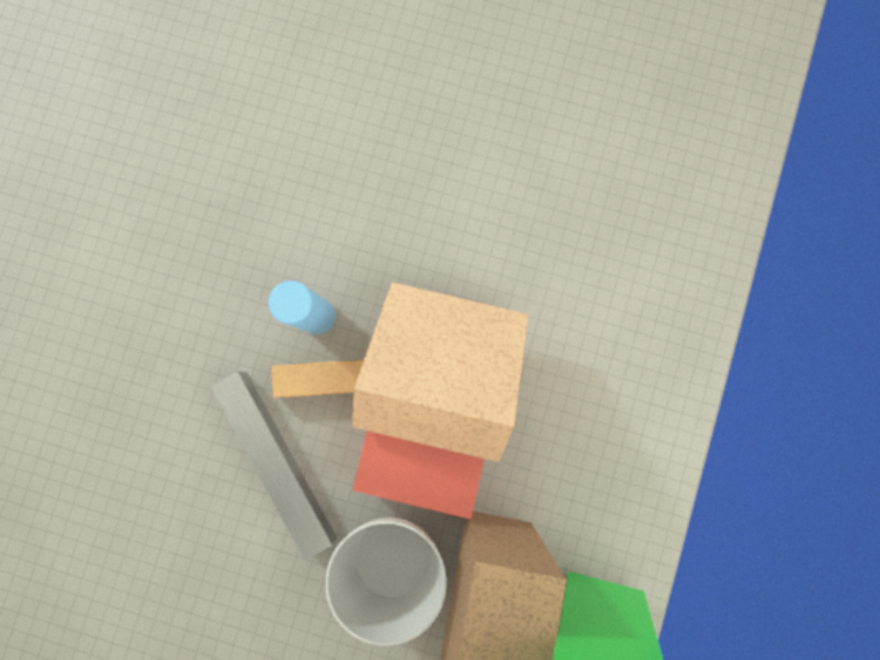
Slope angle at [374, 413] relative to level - 53°
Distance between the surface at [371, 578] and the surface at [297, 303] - 18.3 cm
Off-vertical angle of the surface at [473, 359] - 53°
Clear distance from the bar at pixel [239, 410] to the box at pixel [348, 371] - 1.0 cm
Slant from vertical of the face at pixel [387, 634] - 7°
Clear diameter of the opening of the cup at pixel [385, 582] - 6.5 cm
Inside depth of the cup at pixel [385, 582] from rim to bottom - 4.7 cm
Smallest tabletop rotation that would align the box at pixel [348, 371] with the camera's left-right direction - 4°
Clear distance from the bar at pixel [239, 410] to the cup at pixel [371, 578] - 1.1 cm
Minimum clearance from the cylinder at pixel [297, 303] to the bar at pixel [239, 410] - 4.7 cm
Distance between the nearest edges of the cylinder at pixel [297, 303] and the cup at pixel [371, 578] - 11.8 cm
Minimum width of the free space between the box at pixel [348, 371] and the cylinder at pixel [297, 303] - 1.9 cm
